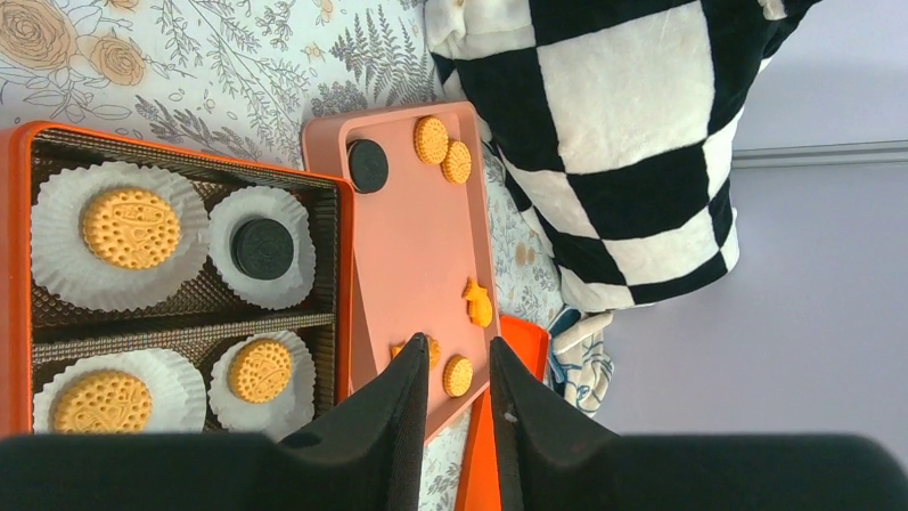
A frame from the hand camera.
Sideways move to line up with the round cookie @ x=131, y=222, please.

193 mm to the left.

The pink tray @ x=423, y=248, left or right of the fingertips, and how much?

45 mm to the left.

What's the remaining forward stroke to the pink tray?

279 mm.

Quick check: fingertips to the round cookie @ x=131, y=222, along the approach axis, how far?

124 mm.

